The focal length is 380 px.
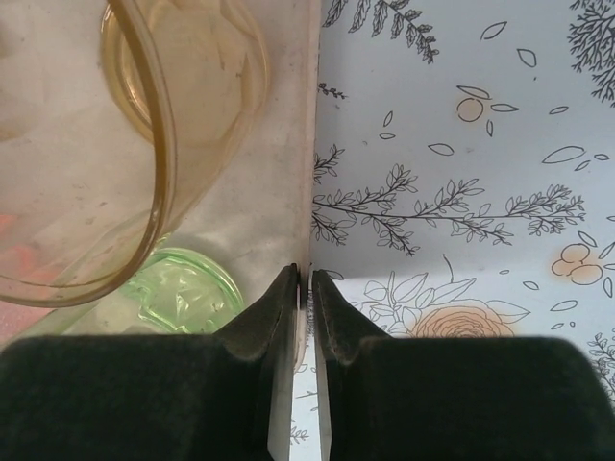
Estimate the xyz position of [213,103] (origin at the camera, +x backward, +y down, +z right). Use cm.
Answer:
(-12.6, -4.2, -3.2)

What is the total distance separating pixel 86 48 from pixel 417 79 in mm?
112

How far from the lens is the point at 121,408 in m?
0.031

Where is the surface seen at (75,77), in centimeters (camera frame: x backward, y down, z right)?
(-13.4, -5.4, -8.4)

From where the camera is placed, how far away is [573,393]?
3.2cm

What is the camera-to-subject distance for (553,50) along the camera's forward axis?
0.103m

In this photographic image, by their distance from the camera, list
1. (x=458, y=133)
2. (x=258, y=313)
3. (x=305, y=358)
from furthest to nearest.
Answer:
1. (x=305, y=358)
2. (x=458, y=133)
3. (x=258, y=313)

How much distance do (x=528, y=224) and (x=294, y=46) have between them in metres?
0.096

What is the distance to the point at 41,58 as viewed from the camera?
133 mm

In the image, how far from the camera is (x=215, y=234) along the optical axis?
0.151 metres

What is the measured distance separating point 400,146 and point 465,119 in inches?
0.83

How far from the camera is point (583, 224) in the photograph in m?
0.122

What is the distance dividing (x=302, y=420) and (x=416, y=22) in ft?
0.610

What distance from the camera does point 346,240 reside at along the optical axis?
14.3cm

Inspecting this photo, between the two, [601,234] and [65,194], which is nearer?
[601,234]

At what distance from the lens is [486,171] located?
4.79 inches

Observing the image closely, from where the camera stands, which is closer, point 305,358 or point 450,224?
point 450,224

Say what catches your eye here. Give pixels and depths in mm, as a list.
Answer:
- tray [269,202]: 139 mm
